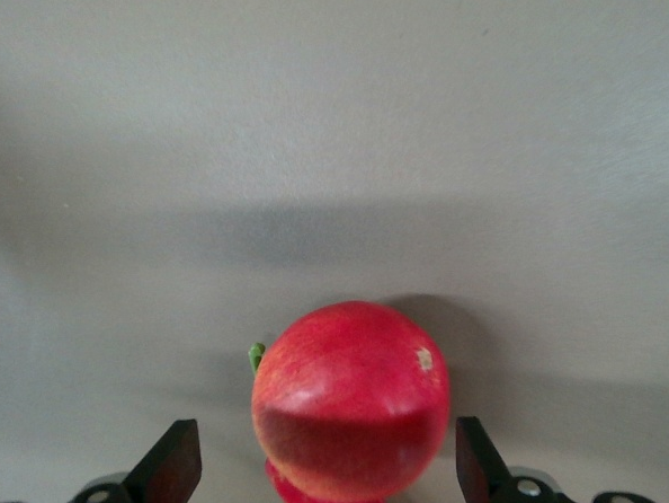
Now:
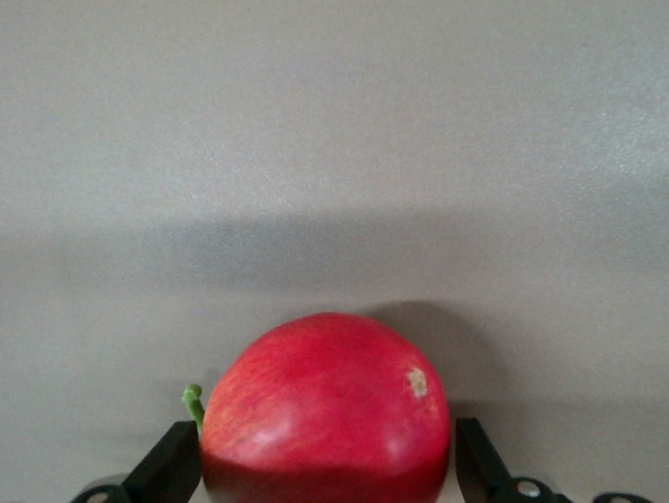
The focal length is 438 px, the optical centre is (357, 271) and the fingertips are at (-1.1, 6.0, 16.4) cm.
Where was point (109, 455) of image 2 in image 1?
[162, 410]
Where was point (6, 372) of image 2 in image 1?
[77, 337]
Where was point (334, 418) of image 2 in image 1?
[359, 381]
